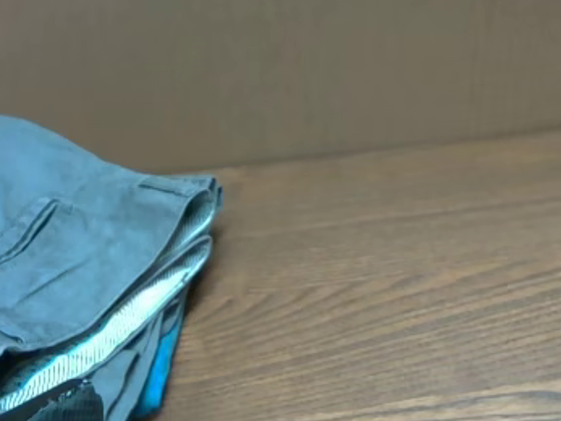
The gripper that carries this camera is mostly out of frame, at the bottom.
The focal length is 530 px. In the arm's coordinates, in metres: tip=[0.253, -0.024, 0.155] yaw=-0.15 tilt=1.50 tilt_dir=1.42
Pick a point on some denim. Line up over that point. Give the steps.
Denim: at (16, 232)
Going straight down, the gripper lands: below the image
Gap right in the image ≈ -0.239 m
Gap up in the image ≈ 0.243 m
Image right, in the arm's axes = (cos(yaw), sin(yaw)) = (cos(-0.15), sin(-0.15)) = (0.989, -0.149)
Image up, in the arm's axes = (-sin(yaw), cos(yaw)) = (0.149, 0.989)
Move = gap right · image right + gap up · image up = -0.239 · (0.989, -0.149) + 0.243 · (0.149, 0.989) = (-0.200, 0.276) m
Target = tip + move = (0.253, -0.024) + (-0.200, 0.276) = (0.053, 0.252) m
Length of the move = √((-0.200)² + 0.276²) = 0.341 m
Lined up before the move (within 0.02 m)? 0.341 ≥ 0.02, so no
